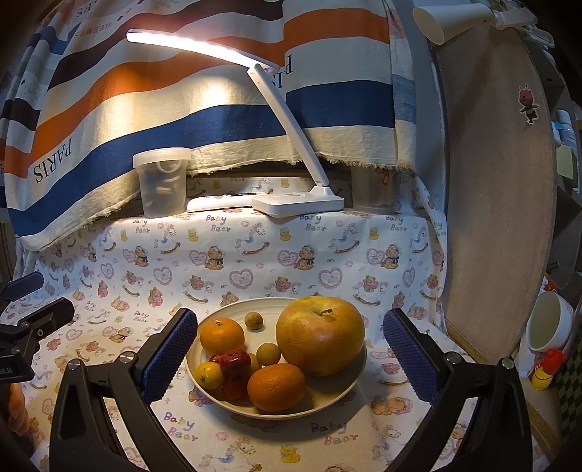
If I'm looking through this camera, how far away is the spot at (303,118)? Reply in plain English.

It's roughly 28.3 centimeters from the lens.

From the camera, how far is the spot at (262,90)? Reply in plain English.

Estimated at 25.9 centimeters.

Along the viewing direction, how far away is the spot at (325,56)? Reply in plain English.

About 22.2 centimeters.

